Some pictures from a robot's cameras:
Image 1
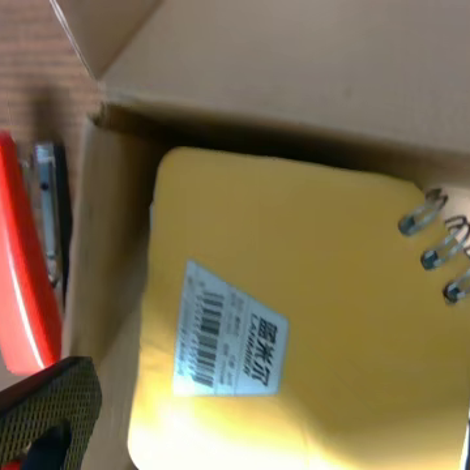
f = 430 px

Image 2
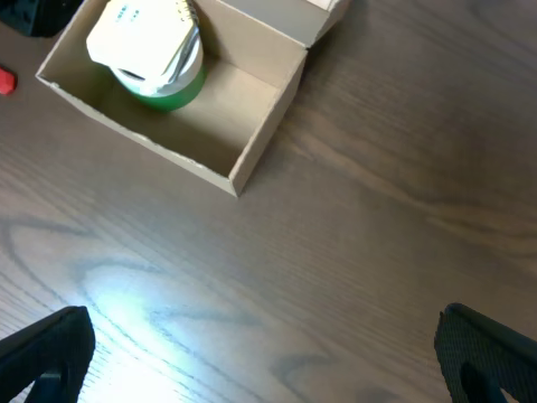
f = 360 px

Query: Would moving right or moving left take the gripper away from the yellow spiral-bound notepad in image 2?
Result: right
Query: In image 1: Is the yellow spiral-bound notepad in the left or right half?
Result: right
